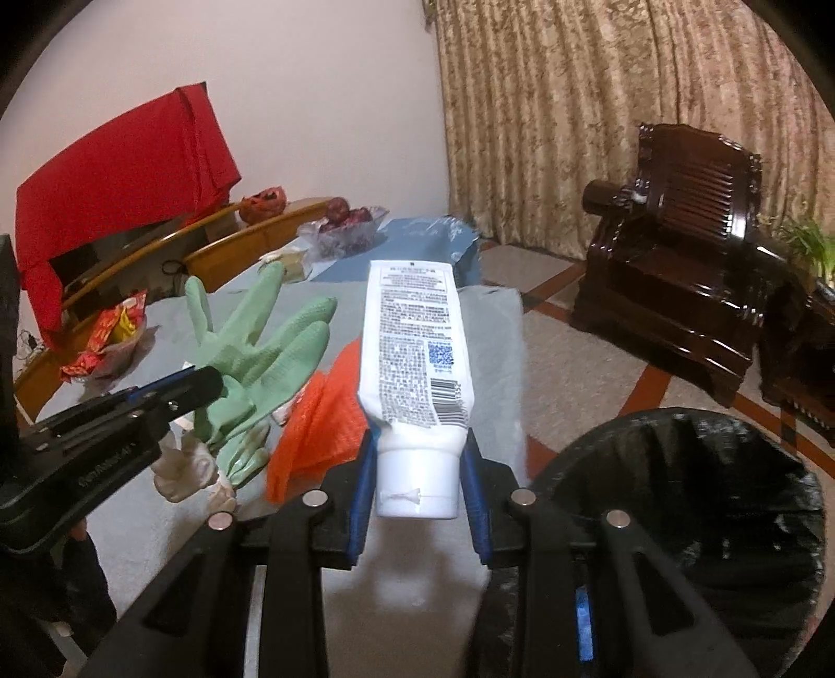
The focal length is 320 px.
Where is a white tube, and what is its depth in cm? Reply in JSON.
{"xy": [415, 354], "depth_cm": 12.9}
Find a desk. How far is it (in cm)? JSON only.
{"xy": [491, 334], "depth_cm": 40.7}
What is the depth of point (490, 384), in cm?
32.6
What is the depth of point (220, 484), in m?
0.244
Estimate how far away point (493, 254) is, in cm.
208.4
